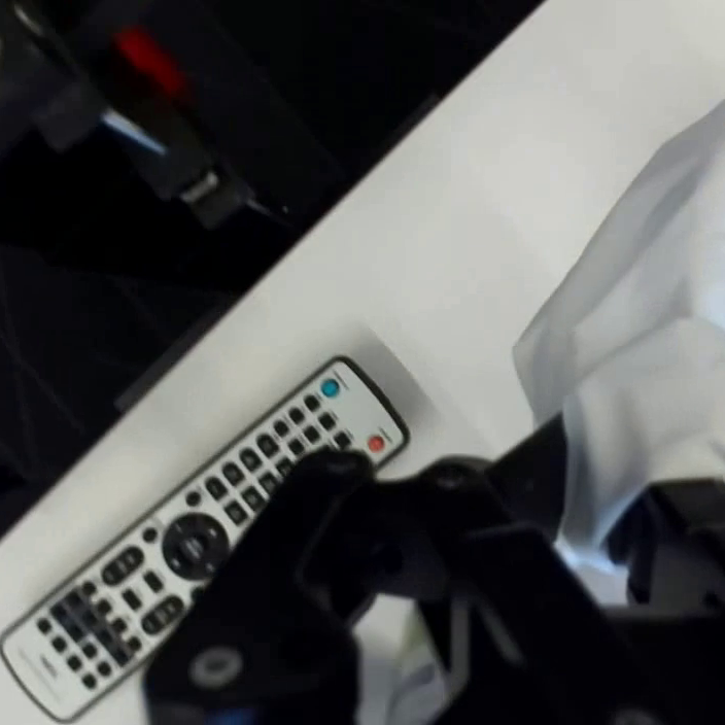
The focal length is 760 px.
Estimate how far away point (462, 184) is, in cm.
35.5
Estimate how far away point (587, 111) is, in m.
0.35
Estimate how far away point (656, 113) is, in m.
0.35
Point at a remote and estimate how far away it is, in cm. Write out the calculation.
Pixel: (173, 591)
Edge pixels: (21, 687), (380, 390)
Size in the image = √((380 - 21)² + (687 - 390)²) = 466 px
Physical size ≈ 20.9 cm
Depth = focal length × physical size / size in the image = 760 × 20.9 / 466 = 34.1 cm
